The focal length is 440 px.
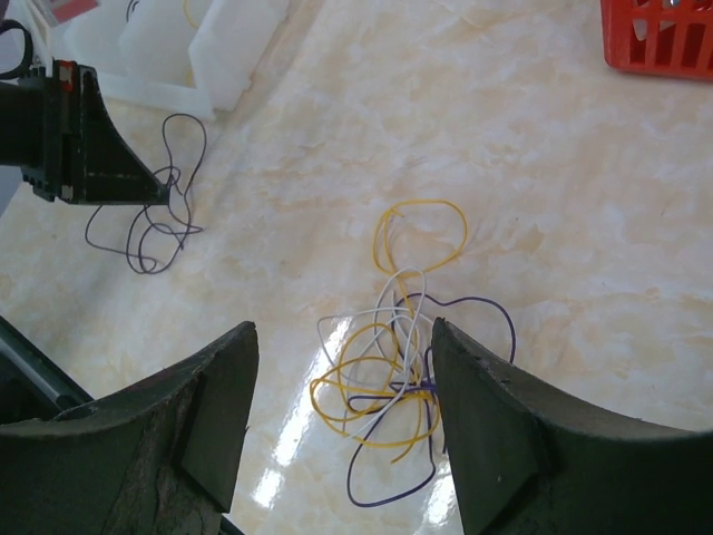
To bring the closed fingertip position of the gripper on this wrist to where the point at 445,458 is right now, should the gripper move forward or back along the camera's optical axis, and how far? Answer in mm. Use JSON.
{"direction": "forward", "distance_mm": 130}

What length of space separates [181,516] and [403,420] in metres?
0.23

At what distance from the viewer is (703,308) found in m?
0.25

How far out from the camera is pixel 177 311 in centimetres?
41.4

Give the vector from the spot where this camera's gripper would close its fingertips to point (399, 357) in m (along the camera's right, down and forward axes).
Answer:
(0.034, 0.041, 0.163)

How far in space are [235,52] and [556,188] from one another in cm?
33.7

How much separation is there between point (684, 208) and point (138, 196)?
40.0 cm

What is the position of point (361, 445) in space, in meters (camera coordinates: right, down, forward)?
(0.004, 0.121, 0.302)

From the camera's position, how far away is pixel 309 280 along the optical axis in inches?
14.30

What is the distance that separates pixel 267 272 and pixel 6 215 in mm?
474

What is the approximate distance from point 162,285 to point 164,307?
0.02 m

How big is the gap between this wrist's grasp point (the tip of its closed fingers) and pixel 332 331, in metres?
0.19

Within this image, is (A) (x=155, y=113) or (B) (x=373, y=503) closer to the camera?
(B) (x=373, y=503)

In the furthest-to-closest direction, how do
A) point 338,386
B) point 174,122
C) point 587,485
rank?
1. point 174,122
2. point 338,386
3. point 587,485

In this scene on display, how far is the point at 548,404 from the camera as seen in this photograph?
80 millimetres

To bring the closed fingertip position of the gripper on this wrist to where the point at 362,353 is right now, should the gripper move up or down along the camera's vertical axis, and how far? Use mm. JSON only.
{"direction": "down", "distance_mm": 41}

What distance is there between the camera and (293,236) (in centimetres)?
38.4

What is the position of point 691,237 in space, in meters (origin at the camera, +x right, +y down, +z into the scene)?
(0.202, -0.020, 0.260)

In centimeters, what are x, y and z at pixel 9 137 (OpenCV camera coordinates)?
(-23.4, -9.0, 29.1)

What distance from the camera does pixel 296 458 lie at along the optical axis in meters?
0.32

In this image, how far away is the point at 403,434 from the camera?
0.29m

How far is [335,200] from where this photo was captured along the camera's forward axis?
1.239ft

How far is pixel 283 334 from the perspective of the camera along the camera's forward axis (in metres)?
0.36

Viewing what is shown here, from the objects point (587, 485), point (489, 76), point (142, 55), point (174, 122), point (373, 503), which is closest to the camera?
point (587, 485)

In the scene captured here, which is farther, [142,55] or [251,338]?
[142,55]

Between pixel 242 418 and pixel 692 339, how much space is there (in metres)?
0.25

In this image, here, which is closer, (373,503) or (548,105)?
(373,503)
